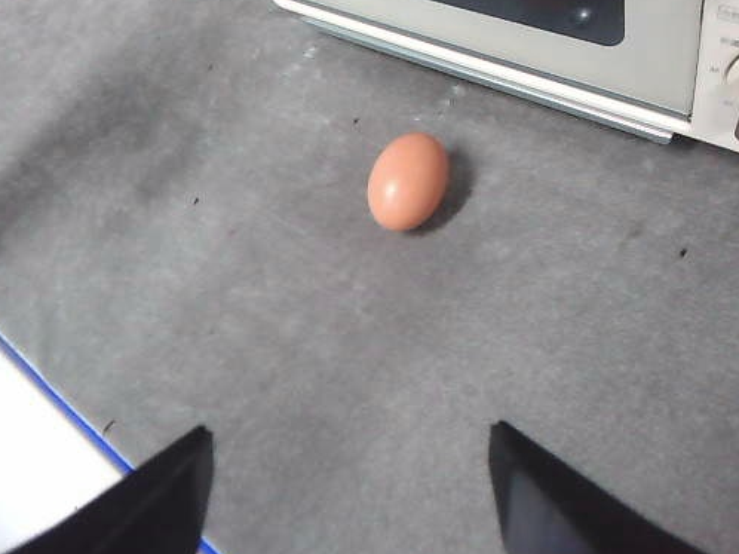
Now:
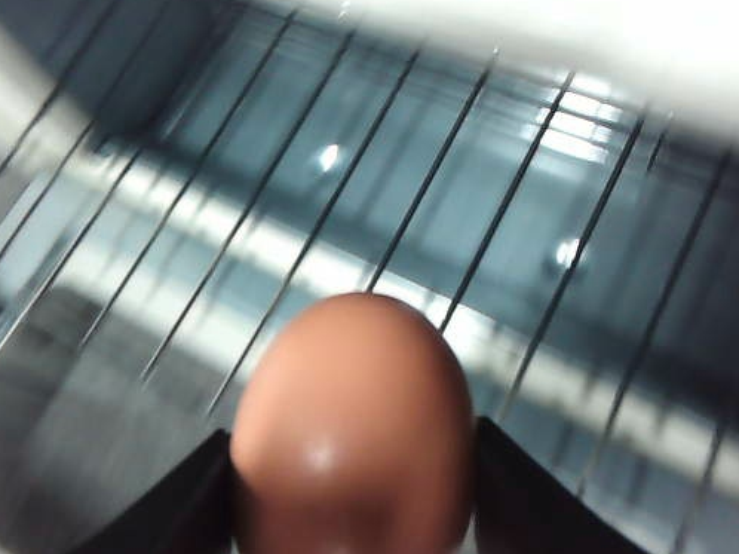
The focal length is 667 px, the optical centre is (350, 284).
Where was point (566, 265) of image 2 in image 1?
[584, 20]
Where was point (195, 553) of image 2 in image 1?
on the gripper
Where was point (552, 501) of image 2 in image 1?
on the gripper
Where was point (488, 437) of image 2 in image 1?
on the gripper
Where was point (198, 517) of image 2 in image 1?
on the gripper
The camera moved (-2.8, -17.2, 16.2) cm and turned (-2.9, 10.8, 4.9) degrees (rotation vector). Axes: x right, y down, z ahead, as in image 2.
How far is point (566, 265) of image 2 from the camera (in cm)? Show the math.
Same point in image 1: (584, 20)
Lens distortion: small
Corrected for the turn = (584, 20) rotated by (2.9, -10.8, -4.9) degrees = (430, -21)
Parallax in y = -21 - 265 = -286 px
Pixels from centre = -21 - 284 = -305 px
Depth = (focal length * move down - pixels from centre * move ahead) / parallax = (667 * (-17.2) - (-305) * 16.2) / (-286) = (-11472.4 - (-4941)) / (-286) = -6531.4 / (-286) = 22.8 cm
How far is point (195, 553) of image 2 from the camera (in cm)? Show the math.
Same point in image 1: it moves with the camera, so can't triangulate
Depth by eye: about 9.3 cm
